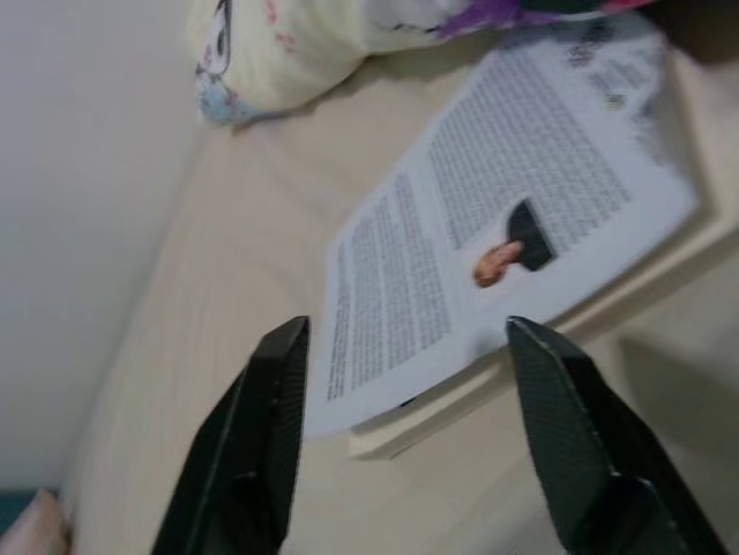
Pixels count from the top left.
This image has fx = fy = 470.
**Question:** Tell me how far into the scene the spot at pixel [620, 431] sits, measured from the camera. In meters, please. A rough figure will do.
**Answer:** Approximately 0.07 meters

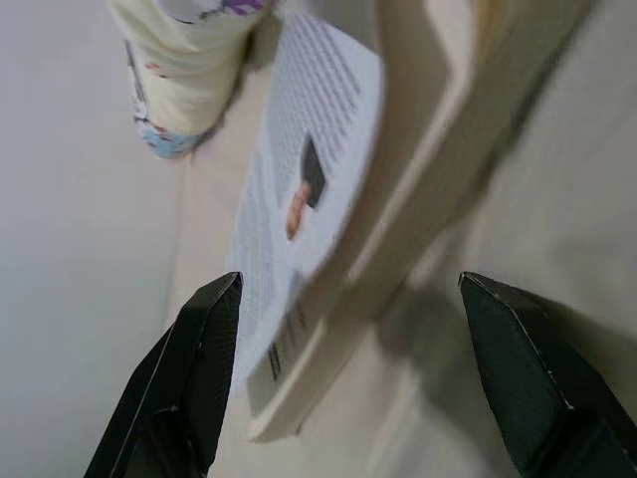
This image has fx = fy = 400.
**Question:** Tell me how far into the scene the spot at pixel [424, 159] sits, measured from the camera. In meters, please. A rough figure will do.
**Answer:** Approximately 0.10 meters

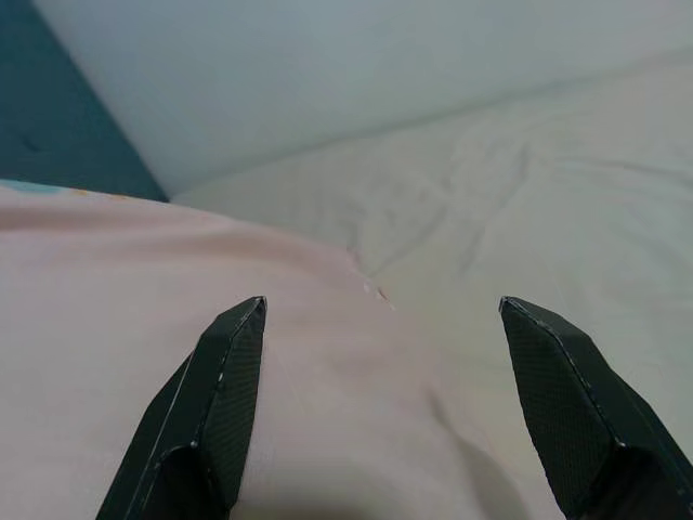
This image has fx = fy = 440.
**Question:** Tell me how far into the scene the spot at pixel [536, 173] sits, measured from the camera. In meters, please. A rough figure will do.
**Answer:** Approximately 0.65 meters

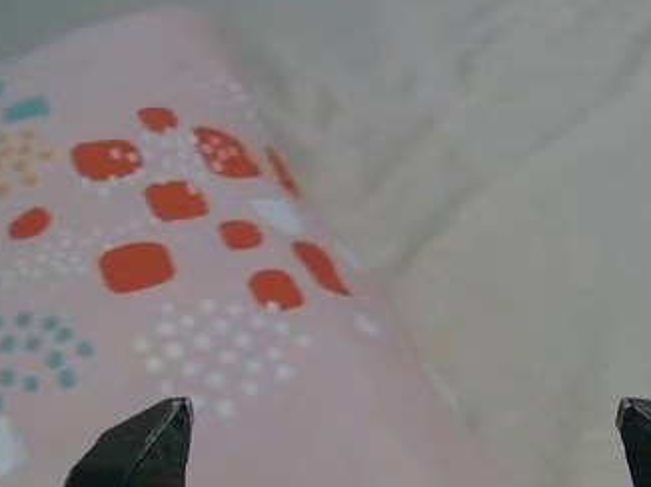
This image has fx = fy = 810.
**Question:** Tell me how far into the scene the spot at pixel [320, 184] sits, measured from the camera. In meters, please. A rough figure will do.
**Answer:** Approximately 0.56 meters

